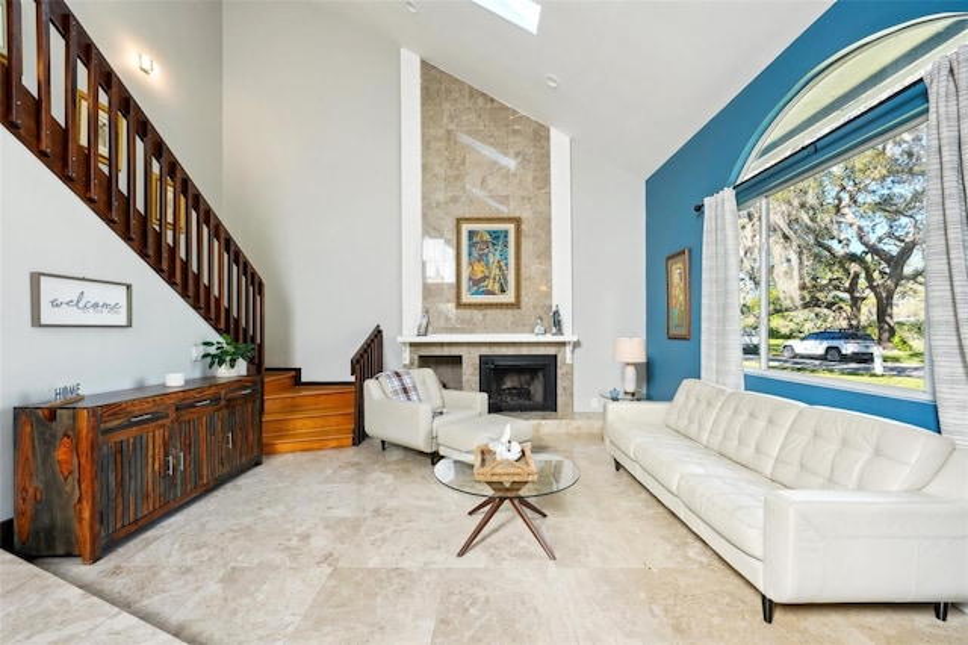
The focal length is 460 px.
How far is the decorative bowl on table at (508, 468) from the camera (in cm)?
255.1
